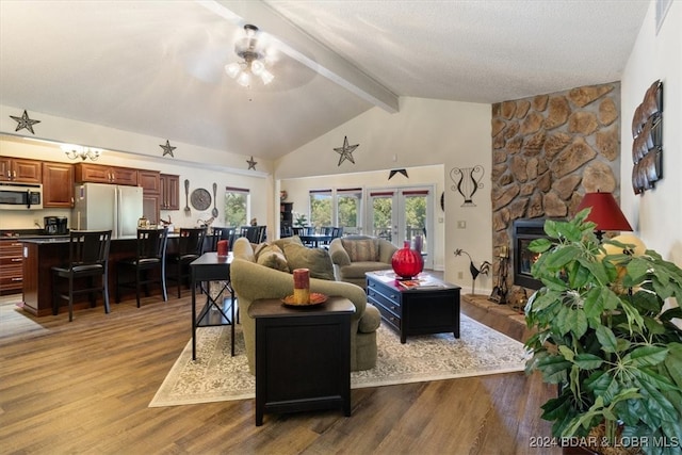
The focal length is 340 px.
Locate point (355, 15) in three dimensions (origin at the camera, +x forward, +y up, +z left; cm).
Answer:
(294, 184, -12)

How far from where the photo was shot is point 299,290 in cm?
207

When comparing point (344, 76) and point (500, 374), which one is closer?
point (500, 374)

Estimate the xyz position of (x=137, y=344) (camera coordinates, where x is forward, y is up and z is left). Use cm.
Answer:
(322, -112, 193)

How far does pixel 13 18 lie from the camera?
120 inches

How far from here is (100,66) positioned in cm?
389

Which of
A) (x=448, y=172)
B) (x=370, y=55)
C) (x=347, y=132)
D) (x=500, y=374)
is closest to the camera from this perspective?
(x=500, y=374)

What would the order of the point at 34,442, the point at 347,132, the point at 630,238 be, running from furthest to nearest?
the point at 347,132, the point at 630,238, the point at 34,442

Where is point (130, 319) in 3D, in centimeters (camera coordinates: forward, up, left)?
(402, -109, 250)

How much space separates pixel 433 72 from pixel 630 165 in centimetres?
227

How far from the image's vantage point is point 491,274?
16.8ft

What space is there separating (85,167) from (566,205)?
7.63m

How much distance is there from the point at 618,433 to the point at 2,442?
3077 mm

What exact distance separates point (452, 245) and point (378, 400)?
3.66m

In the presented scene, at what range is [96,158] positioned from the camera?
6.25 metres

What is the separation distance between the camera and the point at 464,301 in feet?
16.2

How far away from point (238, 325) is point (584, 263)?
340cm

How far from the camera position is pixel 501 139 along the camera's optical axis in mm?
4918

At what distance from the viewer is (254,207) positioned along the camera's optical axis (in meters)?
9.27

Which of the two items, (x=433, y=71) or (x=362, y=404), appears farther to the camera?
(x=433, y=71)

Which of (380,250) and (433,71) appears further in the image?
(380,250)

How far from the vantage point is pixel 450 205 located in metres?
5.49

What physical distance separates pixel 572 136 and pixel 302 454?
174 inches
